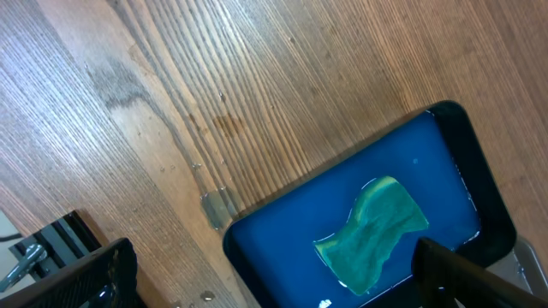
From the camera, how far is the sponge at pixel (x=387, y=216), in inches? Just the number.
11.1

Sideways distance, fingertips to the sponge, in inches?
right by 4.5

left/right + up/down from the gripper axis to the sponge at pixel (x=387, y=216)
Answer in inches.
right by 4.5, then down by 4.3

